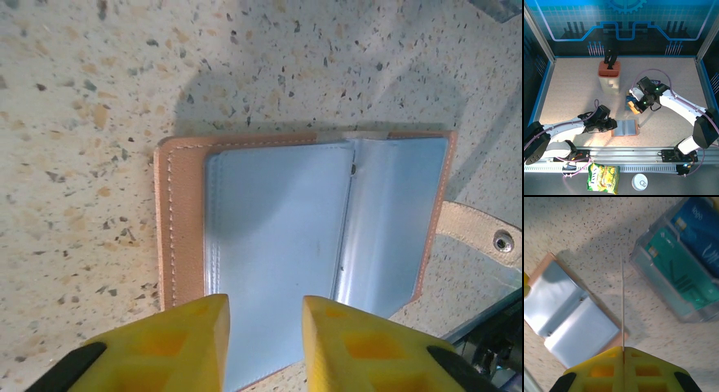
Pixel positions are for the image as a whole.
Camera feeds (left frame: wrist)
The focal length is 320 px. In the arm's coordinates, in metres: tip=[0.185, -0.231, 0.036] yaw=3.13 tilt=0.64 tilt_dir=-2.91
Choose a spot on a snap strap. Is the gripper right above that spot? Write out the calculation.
Snap strap: pixel (481, 232)
Going straight down, the gripper lands at: (235, 284)
Gap right in the image ≈ 0.143 m
Gap up in the image ≈ -0.013 m (as if seen from straight overhead; perspective puts the point's pixel above the landing spot)
Image right, in the arm's axes = (cos(yaw), sin(yaw)) = (cos(3.13), sin(3.13)) = (-1.000, 0.012)
Image up, in the arm's axes = (-sin(yaw), cos(yaw)) = (-0.012, -1.000)
Move = gap right × image right + gap up × image up = 0.143 × (-1.000, 0.012) + (-0.013) × (-0.012, -1.000) = (-0.143, 0.015) m
Target = tip + move = (0.185, -0.231) + (-0.143, 0.015) = (0.042, -0.216) m
Length of the move = √((-0.143)² + 0.015²) = 0.144 m
Lined up (within 0.02 m)? 0.144 ≥ 0.02, so no
